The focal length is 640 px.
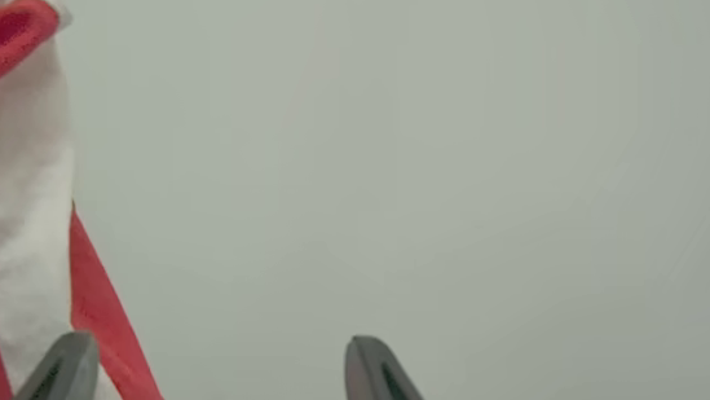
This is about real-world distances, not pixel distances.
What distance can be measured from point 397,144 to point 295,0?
0.174m

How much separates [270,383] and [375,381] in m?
0.711

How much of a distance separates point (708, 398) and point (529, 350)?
0.154 meters

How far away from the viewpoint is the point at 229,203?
2.397 ft

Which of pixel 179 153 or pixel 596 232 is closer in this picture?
pixel 596 232

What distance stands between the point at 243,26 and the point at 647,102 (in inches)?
15.00

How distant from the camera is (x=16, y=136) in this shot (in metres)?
0.161

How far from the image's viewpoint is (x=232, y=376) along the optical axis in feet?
2.566

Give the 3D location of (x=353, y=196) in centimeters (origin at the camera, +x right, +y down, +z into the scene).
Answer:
(-0.4, -0.3, 67.7)

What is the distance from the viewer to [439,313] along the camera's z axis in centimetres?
67.1

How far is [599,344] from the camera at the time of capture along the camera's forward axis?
0.625 m

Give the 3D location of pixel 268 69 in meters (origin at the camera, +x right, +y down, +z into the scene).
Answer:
(-0.094, -0.135, 0.684)

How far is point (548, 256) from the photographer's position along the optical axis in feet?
2.050

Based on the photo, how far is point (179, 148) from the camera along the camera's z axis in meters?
0.741

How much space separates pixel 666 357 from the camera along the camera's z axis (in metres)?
0.607

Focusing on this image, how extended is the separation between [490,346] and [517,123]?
21.9 cm

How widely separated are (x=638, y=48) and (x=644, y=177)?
4.10 inches

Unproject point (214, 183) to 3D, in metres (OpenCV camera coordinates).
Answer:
(-0.166, -0.021, 0.734)

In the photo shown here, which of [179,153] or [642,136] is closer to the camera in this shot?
[642,136]

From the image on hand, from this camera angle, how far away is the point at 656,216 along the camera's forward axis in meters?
0.590
